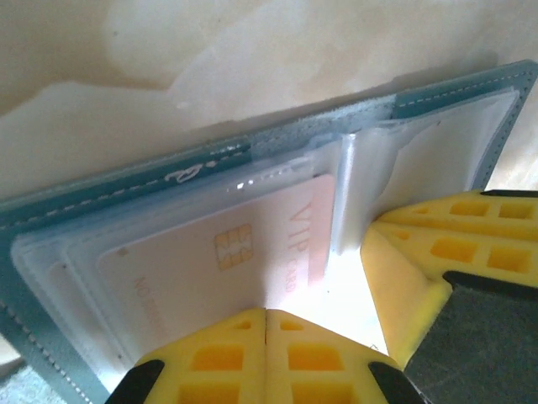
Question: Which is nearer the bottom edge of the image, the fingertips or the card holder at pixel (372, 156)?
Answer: the fingertips

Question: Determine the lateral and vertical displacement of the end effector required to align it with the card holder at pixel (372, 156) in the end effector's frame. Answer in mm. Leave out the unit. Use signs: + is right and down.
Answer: (29, -44)

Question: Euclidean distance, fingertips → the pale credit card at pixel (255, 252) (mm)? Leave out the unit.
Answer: 24

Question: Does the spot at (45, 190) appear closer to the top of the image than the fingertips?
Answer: yes

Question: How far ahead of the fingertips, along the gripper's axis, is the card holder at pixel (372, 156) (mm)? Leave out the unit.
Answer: 19

